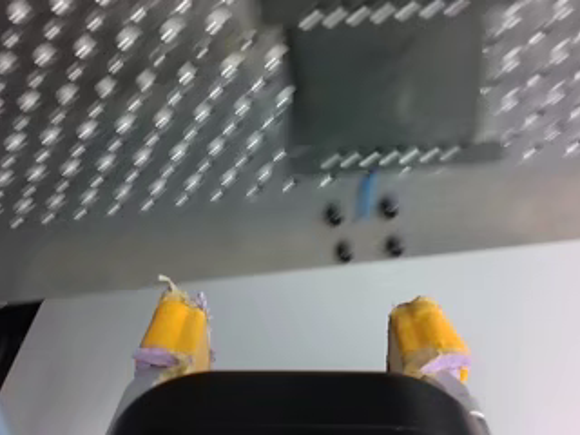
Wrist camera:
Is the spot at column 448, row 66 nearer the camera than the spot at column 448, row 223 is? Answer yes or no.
Yes
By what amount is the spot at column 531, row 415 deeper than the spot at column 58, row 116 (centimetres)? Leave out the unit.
31.6
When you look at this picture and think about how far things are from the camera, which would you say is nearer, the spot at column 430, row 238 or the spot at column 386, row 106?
spot at column 386, row 106
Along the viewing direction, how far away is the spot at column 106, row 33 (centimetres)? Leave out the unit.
23.7
